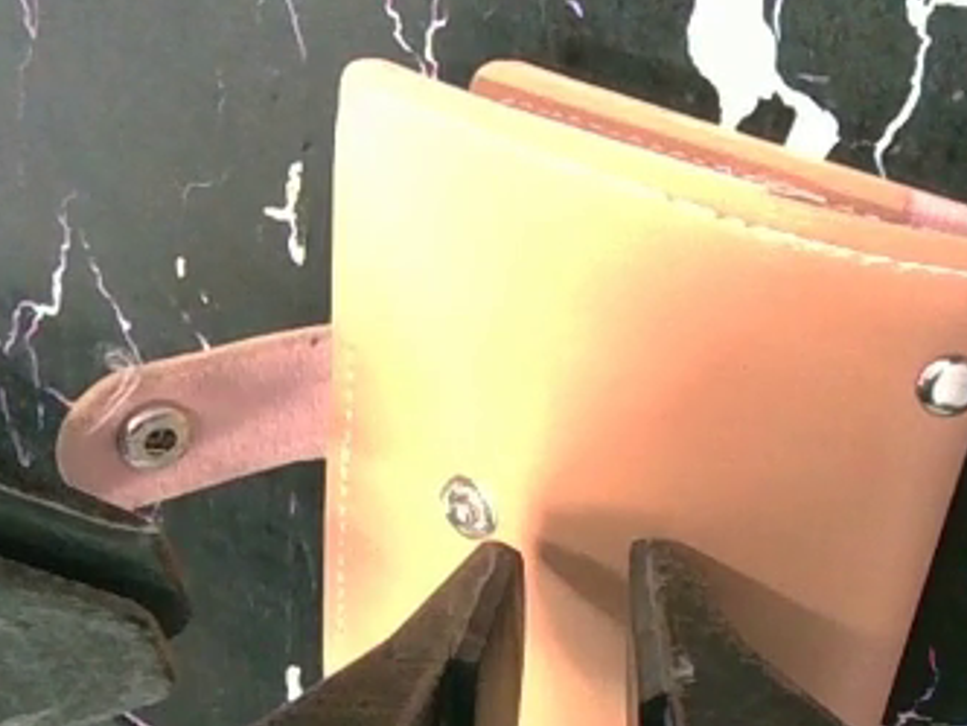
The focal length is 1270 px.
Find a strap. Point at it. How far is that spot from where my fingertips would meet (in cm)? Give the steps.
Where the fingertips would meet: pixel (567, 571), depth ≈ 14.9 cm
Strap: pixel (243, 392), depth ≈ 16.7 cm
Ahead = object depth - fingertip depth = 16.7 - 14.9 = 1.8 cm
Right of the fingertips ≈ -4.4 cm
Down from the fingertips ≈ -2.1 cm
Distance = sqrt(ahead^2 + right^2 + down^2) = sqrt(1.8^2 + (-4.4)^2 + (-2.1)^2) = 5.2 cm
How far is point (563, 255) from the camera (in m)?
0.143
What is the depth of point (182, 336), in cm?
21.5
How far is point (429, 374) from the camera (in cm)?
16.0
